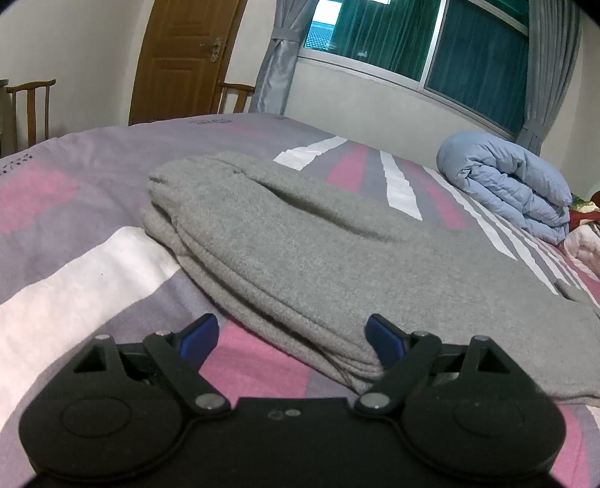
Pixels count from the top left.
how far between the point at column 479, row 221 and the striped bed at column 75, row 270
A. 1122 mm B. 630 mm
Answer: B
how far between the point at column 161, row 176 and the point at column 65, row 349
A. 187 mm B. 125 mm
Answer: B
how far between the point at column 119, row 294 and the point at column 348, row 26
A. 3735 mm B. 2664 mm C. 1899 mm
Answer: C
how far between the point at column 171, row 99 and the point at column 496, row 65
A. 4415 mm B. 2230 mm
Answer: B
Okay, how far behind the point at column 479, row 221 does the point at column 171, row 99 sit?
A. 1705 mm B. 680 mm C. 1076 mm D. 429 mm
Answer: C
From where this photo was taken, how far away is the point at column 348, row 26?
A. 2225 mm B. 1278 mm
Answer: B
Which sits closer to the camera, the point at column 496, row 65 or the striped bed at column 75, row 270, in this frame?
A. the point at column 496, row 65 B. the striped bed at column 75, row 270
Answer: B
